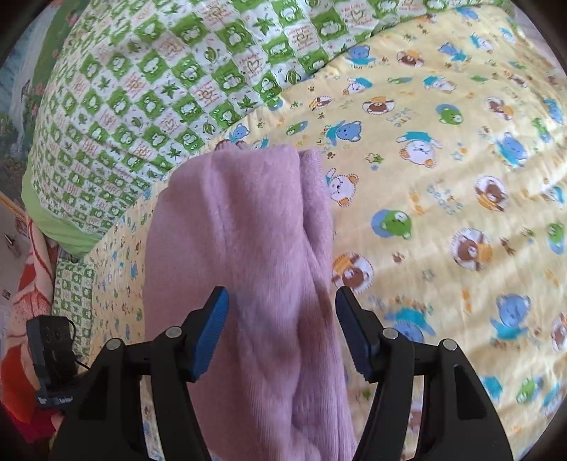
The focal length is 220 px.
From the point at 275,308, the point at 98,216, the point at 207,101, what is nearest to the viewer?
the point at 275,308

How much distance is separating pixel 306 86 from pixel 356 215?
0.19 m

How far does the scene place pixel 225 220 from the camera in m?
0.15

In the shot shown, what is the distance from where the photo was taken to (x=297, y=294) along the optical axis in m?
0.12

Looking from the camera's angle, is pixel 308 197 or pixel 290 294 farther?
pixel 308 197

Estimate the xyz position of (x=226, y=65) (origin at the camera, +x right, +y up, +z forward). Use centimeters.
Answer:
(-7.2, 22.1, 21.7)

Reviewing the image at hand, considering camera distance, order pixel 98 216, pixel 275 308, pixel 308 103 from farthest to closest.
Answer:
pixel 98 216, pixel 308 103, pixel 275 308

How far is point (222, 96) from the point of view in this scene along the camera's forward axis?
0.850ft

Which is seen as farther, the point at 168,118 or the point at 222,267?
the point at 168,118

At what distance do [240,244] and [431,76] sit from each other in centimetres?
25.1

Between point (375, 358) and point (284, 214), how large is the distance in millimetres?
98

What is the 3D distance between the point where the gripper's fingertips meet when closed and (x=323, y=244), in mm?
45

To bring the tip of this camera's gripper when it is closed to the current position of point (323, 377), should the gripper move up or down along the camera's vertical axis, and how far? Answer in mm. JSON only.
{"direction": "down", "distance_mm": 44}

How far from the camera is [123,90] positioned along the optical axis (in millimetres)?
209

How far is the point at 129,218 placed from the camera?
40.4 centimetres

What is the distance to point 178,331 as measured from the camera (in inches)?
2.93

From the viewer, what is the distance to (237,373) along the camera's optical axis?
10.8 cm

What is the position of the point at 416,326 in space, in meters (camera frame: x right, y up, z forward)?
(0.087, -0.060, 0.112)

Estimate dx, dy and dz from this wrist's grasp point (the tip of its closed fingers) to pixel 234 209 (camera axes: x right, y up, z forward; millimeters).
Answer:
(-33, 53, 17)

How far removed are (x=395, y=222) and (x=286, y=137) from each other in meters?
0.15

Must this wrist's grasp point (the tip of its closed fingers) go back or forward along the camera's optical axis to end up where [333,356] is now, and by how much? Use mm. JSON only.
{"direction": "back", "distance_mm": 21}

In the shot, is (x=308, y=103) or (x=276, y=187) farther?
(x=308, y=103)

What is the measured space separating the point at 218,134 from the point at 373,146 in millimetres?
249

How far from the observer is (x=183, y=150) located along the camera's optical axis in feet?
1.09

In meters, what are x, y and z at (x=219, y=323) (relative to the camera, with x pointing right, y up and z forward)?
(-0.030, -0.043, 0.096)

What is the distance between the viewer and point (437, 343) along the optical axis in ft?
0.32

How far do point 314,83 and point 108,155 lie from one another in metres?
0.37
